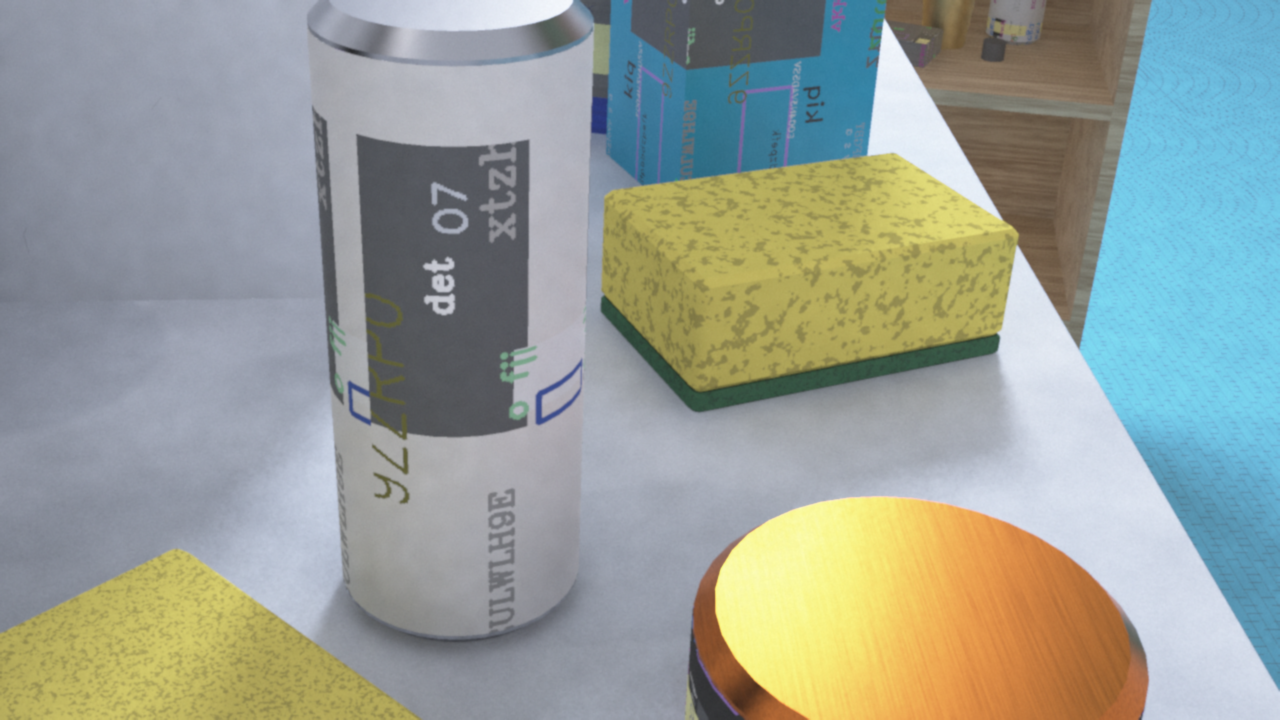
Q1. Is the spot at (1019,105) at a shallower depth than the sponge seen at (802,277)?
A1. No

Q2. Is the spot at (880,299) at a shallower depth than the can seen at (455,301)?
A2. No

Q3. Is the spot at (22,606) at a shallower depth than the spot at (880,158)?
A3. Yes

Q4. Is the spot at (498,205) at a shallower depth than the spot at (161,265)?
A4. Yes

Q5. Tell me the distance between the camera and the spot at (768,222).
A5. ~16.9 in

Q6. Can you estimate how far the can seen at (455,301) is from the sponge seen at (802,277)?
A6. ~5.8 in

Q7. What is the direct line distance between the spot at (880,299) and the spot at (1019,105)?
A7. ~50.8 in

